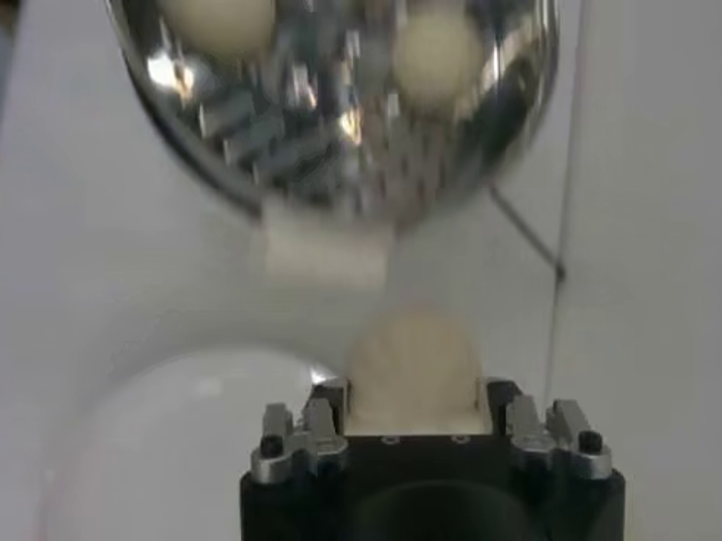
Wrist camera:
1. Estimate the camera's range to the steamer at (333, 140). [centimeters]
36.0 centimeters.
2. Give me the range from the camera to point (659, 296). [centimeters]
Maybe 61.3 centimeters.
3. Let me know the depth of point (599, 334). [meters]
0.585 meters.
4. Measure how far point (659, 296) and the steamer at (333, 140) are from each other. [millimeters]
My estimate is 503 millimeters.
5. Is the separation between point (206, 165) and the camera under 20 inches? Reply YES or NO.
YES
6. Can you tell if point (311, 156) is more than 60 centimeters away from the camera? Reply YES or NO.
NO
